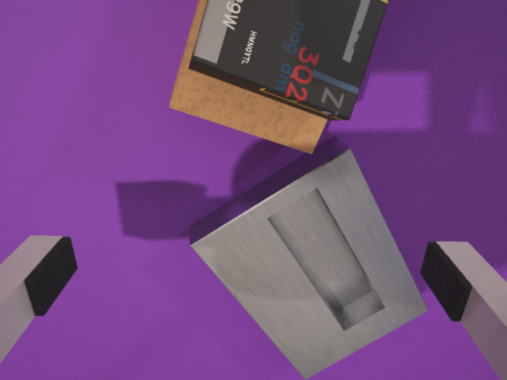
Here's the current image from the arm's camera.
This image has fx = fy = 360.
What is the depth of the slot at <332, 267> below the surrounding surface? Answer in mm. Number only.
11

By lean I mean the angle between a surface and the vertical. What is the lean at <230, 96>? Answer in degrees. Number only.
90

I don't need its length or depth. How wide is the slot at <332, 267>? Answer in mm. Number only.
21

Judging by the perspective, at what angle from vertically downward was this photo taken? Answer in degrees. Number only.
27

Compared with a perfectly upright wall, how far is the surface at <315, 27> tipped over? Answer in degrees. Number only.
75

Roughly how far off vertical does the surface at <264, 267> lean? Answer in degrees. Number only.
90

